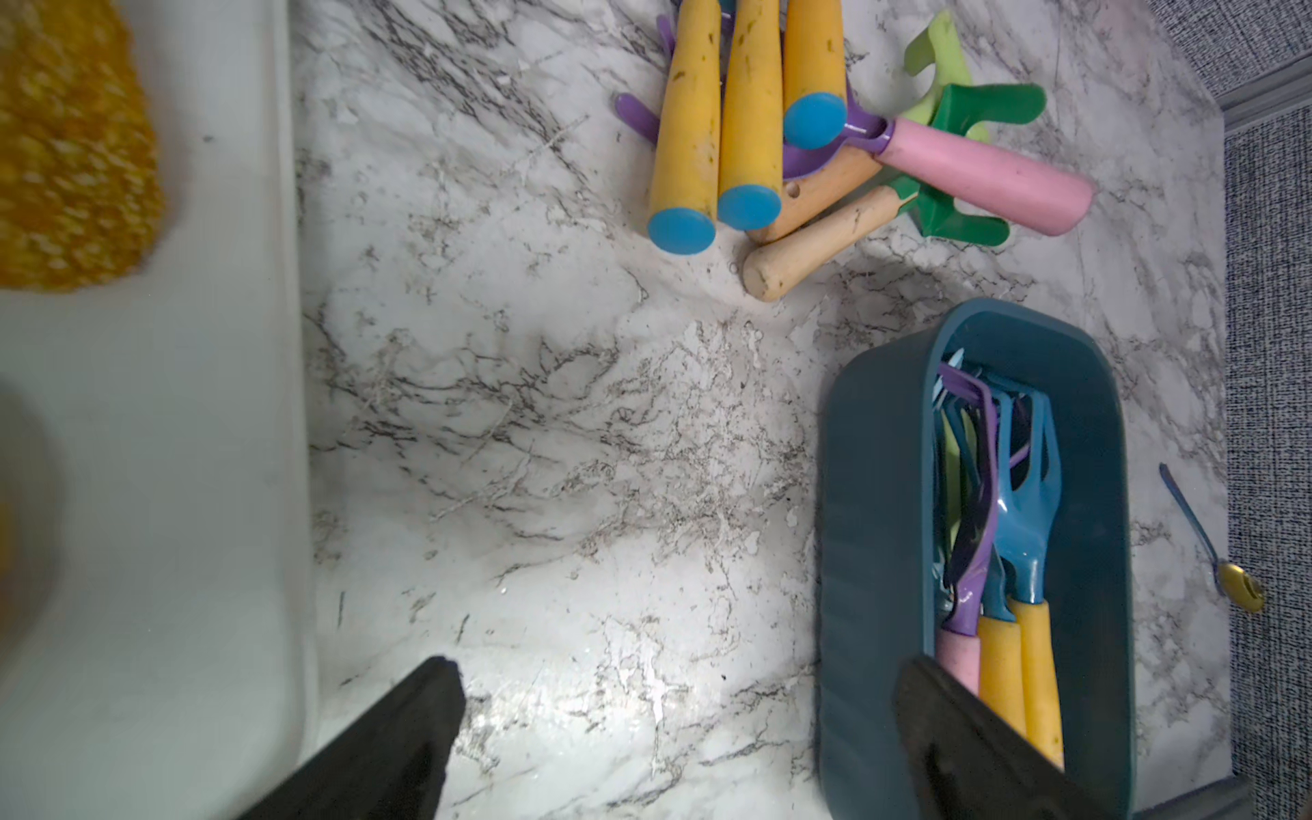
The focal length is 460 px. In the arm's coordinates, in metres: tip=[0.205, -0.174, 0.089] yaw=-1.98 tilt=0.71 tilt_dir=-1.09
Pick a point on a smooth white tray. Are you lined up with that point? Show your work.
Smooth white tray: pixel (157, 664)
Going straight down, the gripper lands at: (561, 579)
Gap right in the image ≈ -0.104 m
Gap up in the image ≈ -0.007 m
Image right, in the arm's axes = (cos(yaw), sin(yaw)) = (cos(-1.98), sin(-1.98)) = (-0.398, -0.917)
Image up, in the arm's axes = (-sin(yaw), cos(yaw)) = (0.917, -0.398)
Move = gap right × image right + gap up × image up = -0.104 × (-0.398, -0.917) + (-0.007) × (0.917, -0.398) = (0.035, 0.098) m
Target = tip + move = (0.205, -0.174) + (0.035, 0.098) = (0.240, -0.076) m
Length of the move = √(0.035² + 0.098²) = 0.104 m
Lined up (within 0.02 m)? 0.104 ≥ 0.02, so no
